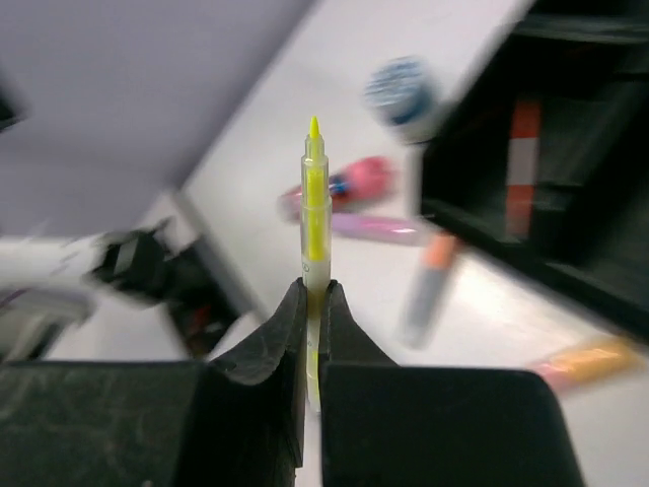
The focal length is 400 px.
The surface at (220, 185) — depth in m?

0.675 metres.

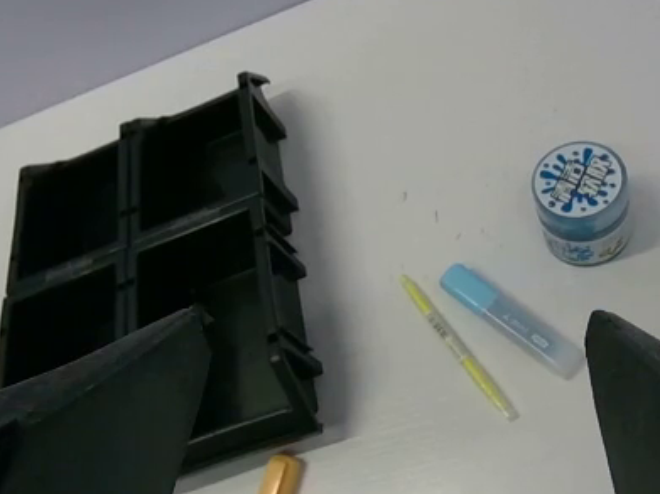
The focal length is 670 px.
The surface at (576, 338) — depth in m?

0.450 metres.

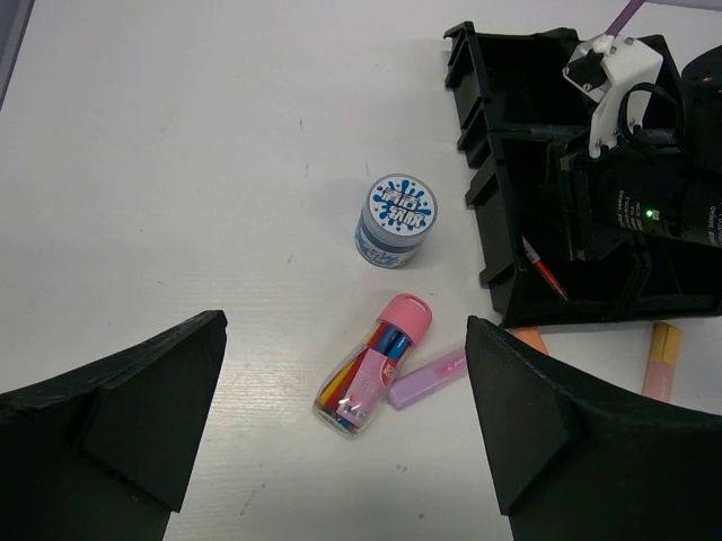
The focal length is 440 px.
The surface at (438, 414) — depth in m?

0.395 metres.

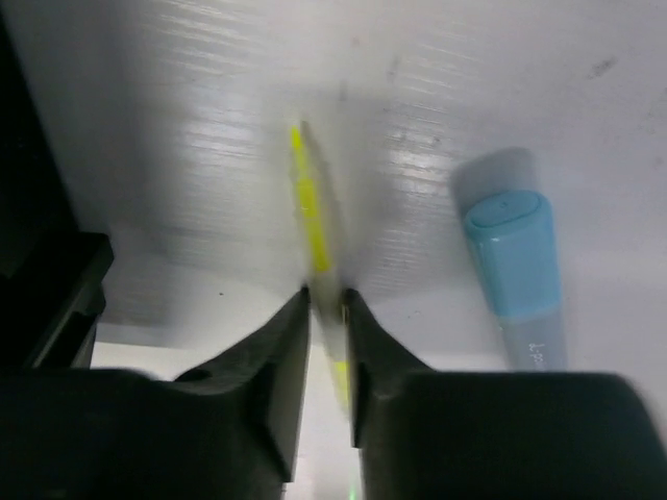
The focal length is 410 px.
The surface at (600, 232) — depth in m?

0.134 metres.

